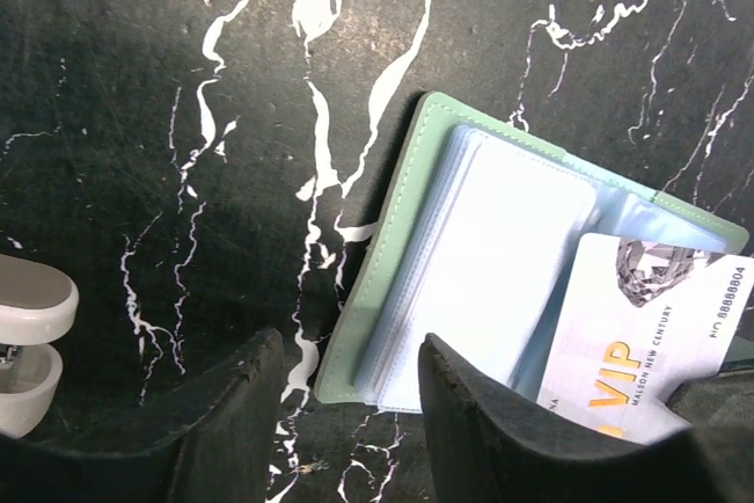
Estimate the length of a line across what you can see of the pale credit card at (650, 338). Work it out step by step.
Actual size ≈ 5.3 cm
Edges: (561, 314), (723, 358)
Size in the image = √((723 - 561)² + (358 - 314)²) = 168 px
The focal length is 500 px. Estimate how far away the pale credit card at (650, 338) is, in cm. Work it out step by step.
Depth = focal length × actual size / size in the image = 500 × 5.3 / 168 = 15.8 cm
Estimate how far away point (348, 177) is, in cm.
14.8
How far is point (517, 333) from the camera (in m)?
0.175
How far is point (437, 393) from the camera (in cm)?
11.5
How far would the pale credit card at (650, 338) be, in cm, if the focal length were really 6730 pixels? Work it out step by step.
Depth = focal length × actual size / size in the image = 6730 × 5.3 / 168 = 212.3 cm
